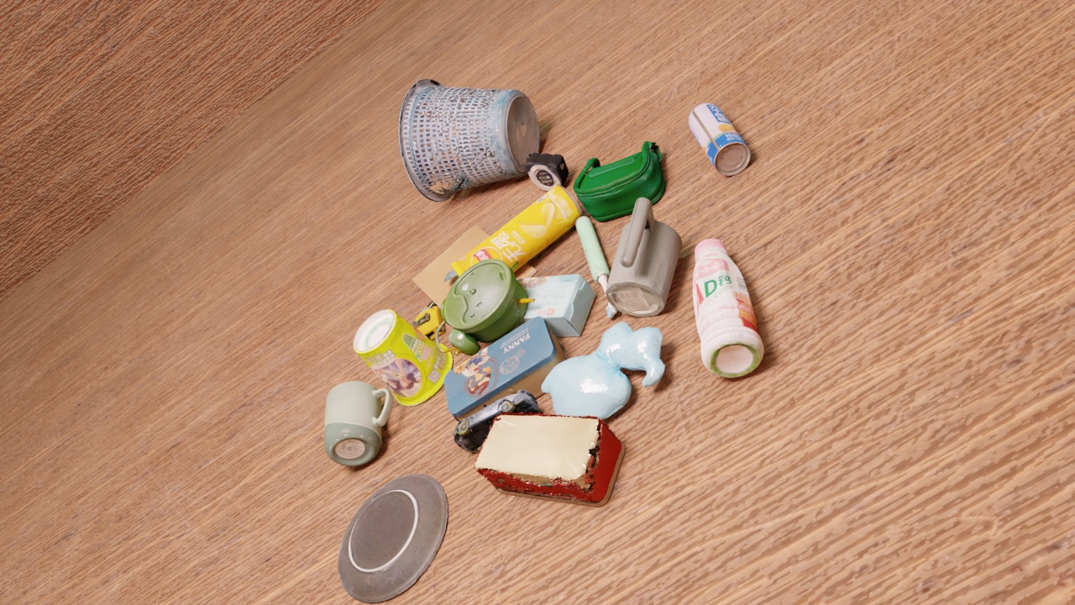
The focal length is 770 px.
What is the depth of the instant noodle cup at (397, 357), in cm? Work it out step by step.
Edges: (357, 329), (441, 387)
Actual size ≈ 15.3 cm
Size in the image = √((441 - 357)² + (387 - 329)²) = 102 px
Distance = focal length · actual size / size in the image = 770 · 15.3 / 102 = 115.5 cm
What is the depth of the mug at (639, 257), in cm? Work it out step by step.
Edges: (649, 200), (618, 311)
Actual size ≈ 14.9 cm
Size in the image = √((649 - 618)² + (311 - 200)²) = 115 px
Distance = focal length · actual size / size in the image = 770 · 14.9 / 115 = 99.8 cm
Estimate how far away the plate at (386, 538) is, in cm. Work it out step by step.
Edges: (437, 481), (348, 594)
Actual size ≈ 18.8 cm
Size in the image = √((437 - 348)² + (594 - 481)²) = 144 px
Distance = focal length · actual size / size in the image = 770 · 18.8 / 144 = 100.5 cm
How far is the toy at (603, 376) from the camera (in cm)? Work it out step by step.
Edges: (553, 411), (662, 334)
Actual size ≈ 16.4 cm
Size in the image = √((662 - 553)² + (411 - 334)²) = 133 px
Distance = focal length · actual size / size in the image = 770 · 16.4 / 133 = 94.9 cm
